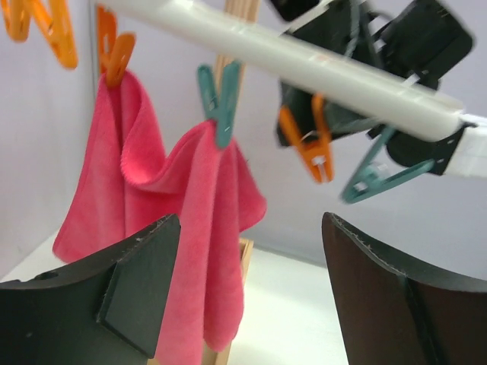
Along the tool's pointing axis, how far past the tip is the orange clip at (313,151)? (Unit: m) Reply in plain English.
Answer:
In the pointing direction, the distance still to close between the jaws and the orange clip at (313,151) is 0.06m.
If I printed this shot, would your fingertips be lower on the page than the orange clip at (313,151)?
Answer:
Yes.
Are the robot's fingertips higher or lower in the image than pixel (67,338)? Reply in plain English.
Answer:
In the image, the robot's fingertips appear higher than pixel (67,338).
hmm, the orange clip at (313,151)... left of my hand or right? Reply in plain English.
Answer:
To reach the orange clip at (313,151), the hand has to go right.
